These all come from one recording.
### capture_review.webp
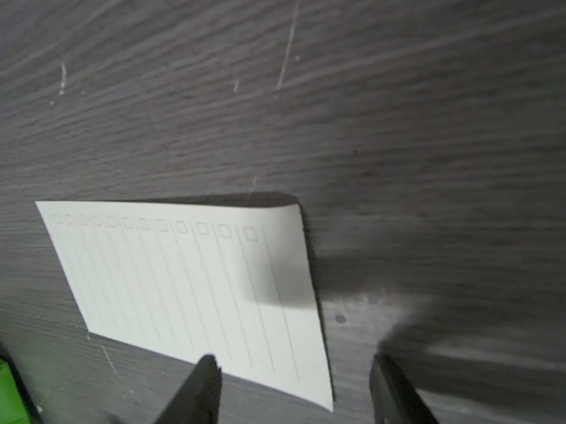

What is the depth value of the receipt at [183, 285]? It's roughly 5.2 inches from the lens.
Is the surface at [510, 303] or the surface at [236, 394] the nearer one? The surface at [510, 303] is nearer.
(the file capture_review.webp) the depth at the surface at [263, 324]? That's 4.6 inches.
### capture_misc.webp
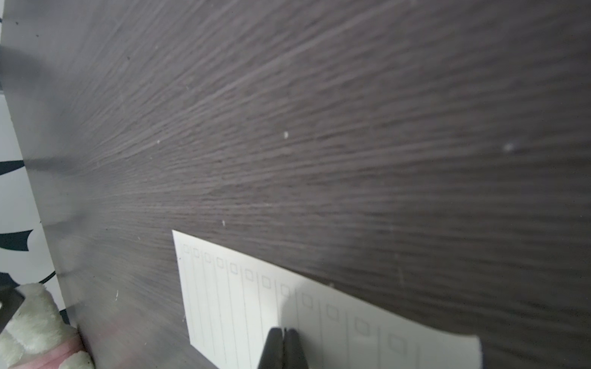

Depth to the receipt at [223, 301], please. Around 4.6 inches.
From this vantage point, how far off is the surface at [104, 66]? I'd say 6.3 inches.
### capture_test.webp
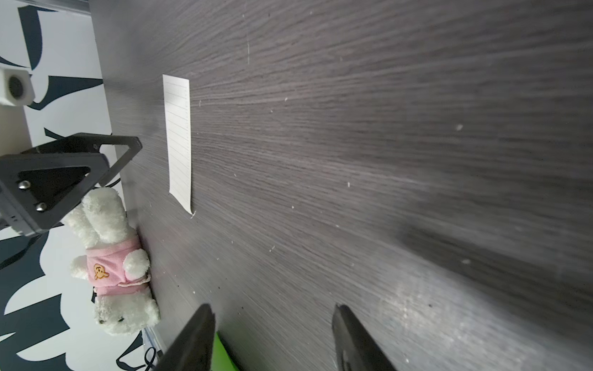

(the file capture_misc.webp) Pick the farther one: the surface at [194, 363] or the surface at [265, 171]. I'd go with the surface at [194, 363].
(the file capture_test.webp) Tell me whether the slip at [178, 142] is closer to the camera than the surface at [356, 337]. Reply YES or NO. NO
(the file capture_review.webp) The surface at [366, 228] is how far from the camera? Roughly 3.3 inches from the viewpoint.
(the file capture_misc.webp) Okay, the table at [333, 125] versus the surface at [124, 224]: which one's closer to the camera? the table at [333, 125]
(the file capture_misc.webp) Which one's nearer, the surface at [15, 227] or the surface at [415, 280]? The surface at [415, 280], I think.
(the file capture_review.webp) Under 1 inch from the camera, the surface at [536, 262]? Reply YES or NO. NO
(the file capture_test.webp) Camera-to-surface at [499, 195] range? Somewhere near 3.3 inches.
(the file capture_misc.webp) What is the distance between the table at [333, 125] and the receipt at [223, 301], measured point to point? About 3.7 inches.
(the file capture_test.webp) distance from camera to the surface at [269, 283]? The camera is 7.5 inches from the surface at [269, 283].
